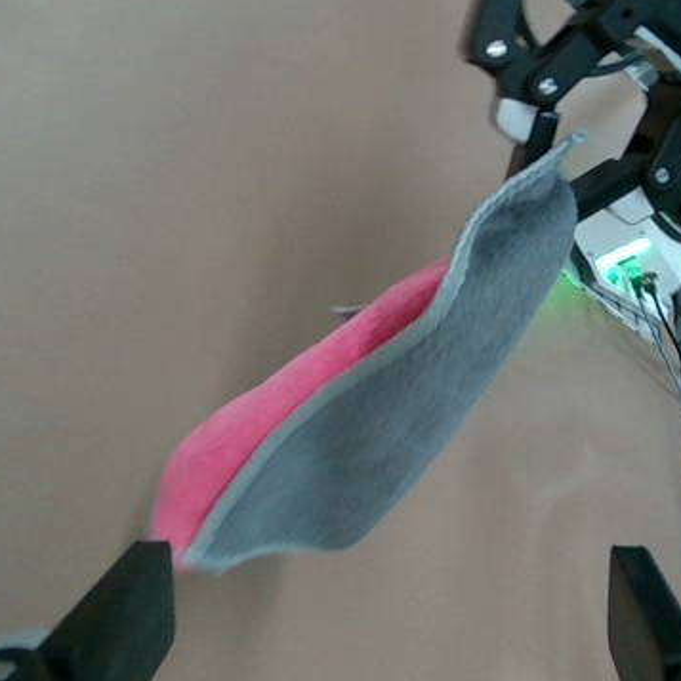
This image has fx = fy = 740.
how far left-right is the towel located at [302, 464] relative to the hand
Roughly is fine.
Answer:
Left by 0.04 m.
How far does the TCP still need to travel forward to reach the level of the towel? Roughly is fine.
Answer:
Roughly 0.09 m.
